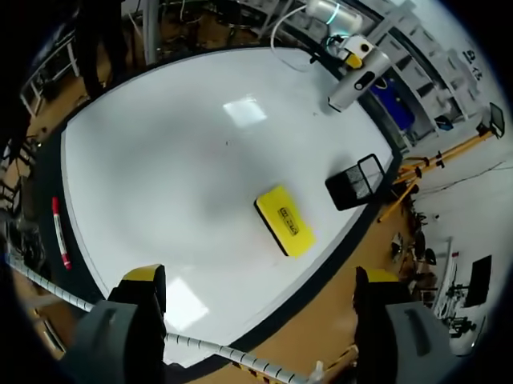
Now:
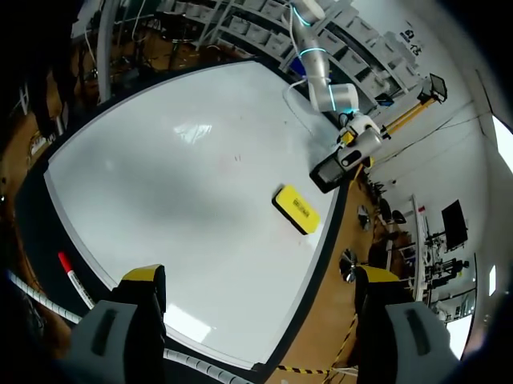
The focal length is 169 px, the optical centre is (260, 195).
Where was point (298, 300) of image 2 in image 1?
[248, 327]
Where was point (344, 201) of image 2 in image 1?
[367, 224]
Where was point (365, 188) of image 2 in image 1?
[407, 215]
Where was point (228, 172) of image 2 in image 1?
[211, 156]
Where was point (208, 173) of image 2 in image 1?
[189, 154]
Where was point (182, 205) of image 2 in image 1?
[150, 181]
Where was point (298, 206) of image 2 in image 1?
[285, 218]
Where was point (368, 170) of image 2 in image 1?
[415, 196]
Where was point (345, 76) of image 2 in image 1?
[407, 88]
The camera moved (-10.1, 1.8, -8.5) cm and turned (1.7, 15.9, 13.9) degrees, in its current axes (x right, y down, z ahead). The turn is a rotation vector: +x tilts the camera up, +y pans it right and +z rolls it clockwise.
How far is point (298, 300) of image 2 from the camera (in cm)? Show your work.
Same point in image 1: (248, 327)
Lens distortion: too large to triangulate
Depth ≈ 28.8 cm
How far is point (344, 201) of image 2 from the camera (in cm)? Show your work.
Same point in image 1: (367, 224)
Lens distortion: too large to triangulate
Depth ≈ 48.5 cm
